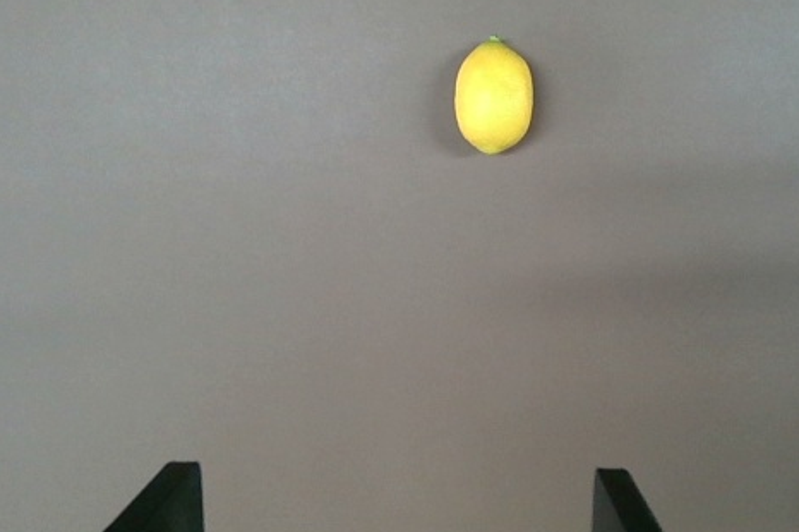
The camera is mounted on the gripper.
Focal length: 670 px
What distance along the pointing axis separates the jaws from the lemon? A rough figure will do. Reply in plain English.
Roughly 0.36 m.
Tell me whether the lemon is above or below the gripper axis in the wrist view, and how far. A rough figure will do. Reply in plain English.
You need 0.15 m up.
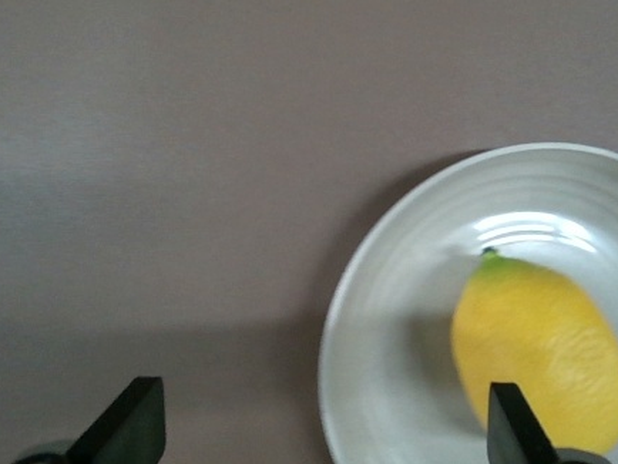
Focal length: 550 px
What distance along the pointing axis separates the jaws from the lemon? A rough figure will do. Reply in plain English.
Roughly 0.04 m.
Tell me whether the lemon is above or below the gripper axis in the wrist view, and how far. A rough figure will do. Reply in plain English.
You need 0.01 m up.
